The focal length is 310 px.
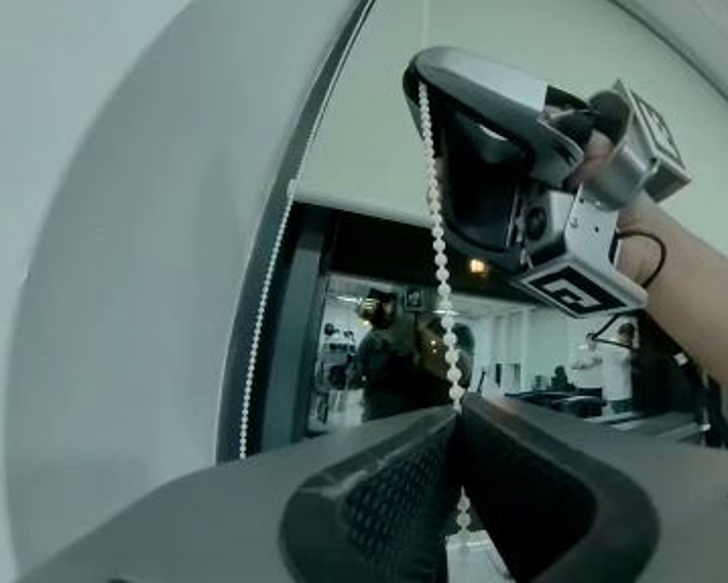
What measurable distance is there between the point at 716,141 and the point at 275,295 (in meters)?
1.251

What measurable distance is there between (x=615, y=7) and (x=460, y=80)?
118.8 cm

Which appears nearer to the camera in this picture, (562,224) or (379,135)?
(562,224)

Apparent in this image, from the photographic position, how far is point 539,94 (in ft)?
0.436

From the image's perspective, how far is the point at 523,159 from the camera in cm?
16.5

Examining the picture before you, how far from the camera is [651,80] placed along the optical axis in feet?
1.505

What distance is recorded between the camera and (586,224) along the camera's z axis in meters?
0.135

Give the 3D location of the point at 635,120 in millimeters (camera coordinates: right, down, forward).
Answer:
(161, -105, 121)

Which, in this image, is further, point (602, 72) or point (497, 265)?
point (602, 72)

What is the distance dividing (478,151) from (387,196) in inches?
6.04

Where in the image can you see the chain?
[436,226]

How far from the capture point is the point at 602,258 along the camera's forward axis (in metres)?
0.134

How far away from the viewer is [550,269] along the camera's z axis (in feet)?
0.499

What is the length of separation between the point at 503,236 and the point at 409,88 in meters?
0.110

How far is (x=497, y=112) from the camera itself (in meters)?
0.143

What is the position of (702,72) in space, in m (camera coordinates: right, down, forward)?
(1.363, -0.929, 0.568)

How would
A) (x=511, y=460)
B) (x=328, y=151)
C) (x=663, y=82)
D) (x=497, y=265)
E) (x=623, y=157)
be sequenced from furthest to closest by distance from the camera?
1. (x=663, y=82)
2. (x=328, y=151)
3. (x=497, y=265)
4. (x=623, y=157)
5. (x=511, y=460)

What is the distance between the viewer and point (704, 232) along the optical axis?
1.233 ft
